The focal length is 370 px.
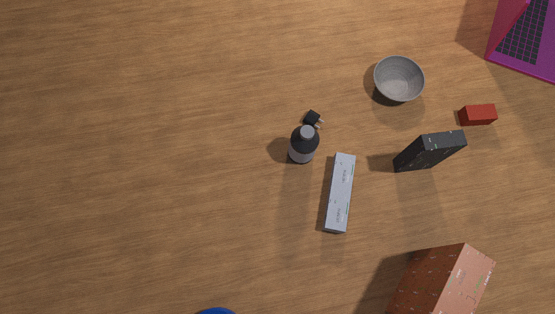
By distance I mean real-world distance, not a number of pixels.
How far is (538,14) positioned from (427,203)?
65.9 cm

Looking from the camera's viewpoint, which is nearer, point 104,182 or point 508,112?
point 104,182

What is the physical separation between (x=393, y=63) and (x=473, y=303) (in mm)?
603

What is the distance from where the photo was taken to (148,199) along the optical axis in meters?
0.845

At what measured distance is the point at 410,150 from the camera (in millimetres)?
793

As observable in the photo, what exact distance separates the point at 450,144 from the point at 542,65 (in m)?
0.500

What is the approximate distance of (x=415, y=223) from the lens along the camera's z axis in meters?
0.854

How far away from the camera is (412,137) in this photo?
92.1 cm

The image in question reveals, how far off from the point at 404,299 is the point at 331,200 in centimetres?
24.7

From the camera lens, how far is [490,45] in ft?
3.197

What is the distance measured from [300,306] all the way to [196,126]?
1.580 feet

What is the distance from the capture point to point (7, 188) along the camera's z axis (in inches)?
33.02

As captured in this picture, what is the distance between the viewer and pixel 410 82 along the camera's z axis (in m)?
0.959

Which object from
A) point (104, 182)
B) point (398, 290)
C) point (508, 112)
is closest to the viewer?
point (398, 290)

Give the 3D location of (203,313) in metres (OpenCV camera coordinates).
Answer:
(-0.150, 0.317, 0.744)

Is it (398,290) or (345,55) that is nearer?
(398,290)

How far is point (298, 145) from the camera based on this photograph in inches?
31.11

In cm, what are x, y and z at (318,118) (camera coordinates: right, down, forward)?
(10.1, -9.6, 90.4)

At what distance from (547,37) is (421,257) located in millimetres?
740

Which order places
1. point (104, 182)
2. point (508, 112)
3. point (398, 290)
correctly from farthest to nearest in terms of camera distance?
point (508, 112) → point (104, 182) → point (398, 290)

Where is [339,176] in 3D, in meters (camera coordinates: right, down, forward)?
(0.142, 0.044, 0.842)

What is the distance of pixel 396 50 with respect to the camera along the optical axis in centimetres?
99.7

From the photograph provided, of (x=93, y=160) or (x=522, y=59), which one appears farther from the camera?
(x=522, y=59)
